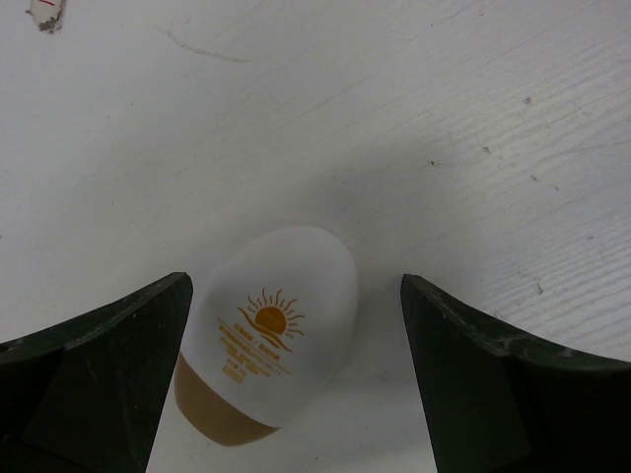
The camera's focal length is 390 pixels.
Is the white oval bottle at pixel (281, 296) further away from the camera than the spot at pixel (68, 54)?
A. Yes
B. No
B
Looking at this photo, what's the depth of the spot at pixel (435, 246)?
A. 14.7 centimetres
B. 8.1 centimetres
A
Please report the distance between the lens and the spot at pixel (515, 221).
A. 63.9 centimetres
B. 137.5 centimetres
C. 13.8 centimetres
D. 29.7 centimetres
C
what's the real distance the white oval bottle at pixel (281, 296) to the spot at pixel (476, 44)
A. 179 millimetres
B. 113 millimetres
B
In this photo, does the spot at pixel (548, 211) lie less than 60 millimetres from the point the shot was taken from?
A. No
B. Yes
A
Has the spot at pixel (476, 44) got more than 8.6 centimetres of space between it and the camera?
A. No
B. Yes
B
